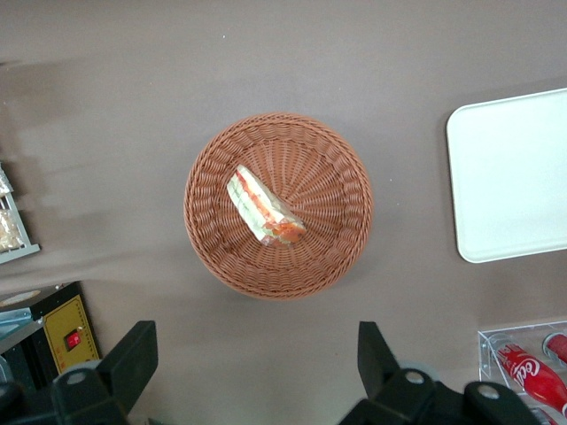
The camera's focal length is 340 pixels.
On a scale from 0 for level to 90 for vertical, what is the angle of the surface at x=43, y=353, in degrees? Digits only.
69
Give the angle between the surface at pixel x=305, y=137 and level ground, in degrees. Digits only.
58
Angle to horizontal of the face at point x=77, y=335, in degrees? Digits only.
89
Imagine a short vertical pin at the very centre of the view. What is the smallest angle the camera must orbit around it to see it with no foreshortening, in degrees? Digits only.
82
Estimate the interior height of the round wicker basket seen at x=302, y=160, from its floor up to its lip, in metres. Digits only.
0.04
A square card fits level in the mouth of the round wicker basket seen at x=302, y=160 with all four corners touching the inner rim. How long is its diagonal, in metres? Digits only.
0.28
